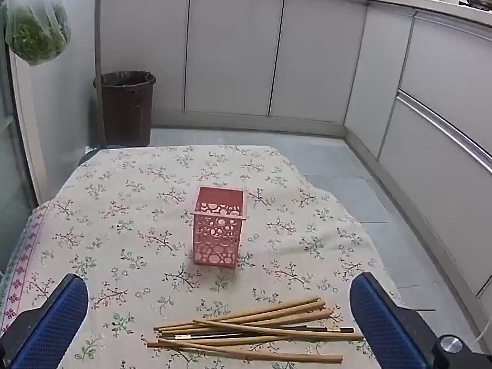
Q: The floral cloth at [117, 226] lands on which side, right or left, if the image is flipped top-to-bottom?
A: left
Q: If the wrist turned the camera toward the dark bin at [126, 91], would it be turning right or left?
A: left
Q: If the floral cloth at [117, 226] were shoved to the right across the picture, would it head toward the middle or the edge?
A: the middle
